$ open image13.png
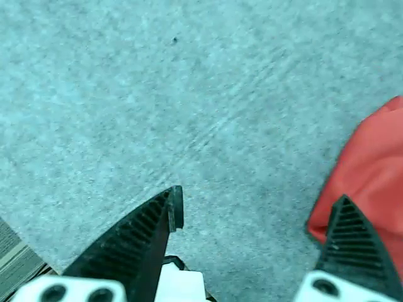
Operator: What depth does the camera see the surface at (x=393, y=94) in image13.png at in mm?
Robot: 295
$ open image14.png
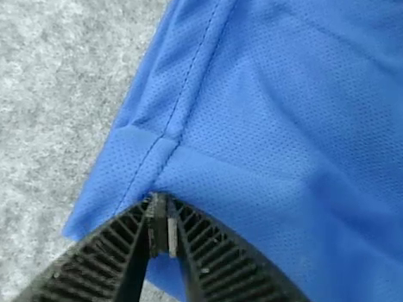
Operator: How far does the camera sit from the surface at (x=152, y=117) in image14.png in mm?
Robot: 131
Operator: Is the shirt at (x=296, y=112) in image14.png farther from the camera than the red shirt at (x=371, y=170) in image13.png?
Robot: no
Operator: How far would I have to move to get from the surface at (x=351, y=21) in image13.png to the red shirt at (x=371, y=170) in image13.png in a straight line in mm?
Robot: 153
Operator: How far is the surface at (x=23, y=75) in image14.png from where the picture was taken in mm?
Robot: 137
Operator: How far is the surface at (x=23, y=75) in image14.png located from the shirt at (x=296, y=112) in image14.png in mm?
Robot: 97
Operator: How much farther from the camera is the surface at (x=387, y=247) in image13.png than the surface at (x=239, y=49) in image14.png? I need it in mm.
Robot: 131
